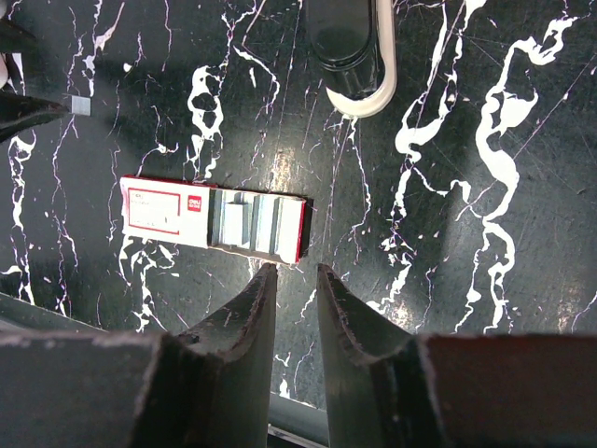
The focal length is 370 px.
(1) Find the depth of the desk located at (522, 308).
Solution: The camera is 19.4 centimetres from the desk located at (522, 308).
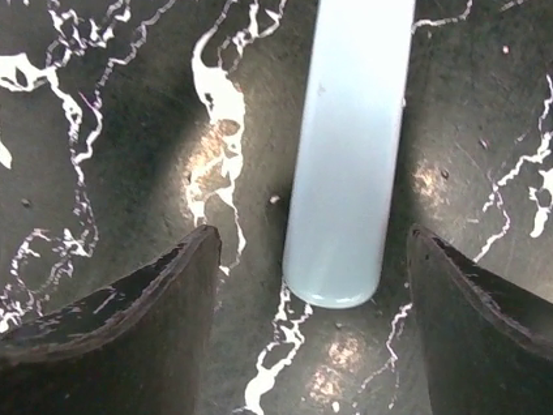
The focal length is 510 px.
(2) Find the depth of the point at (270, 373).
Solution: The camera is 20.6 centimetres from the point at (270, 373).
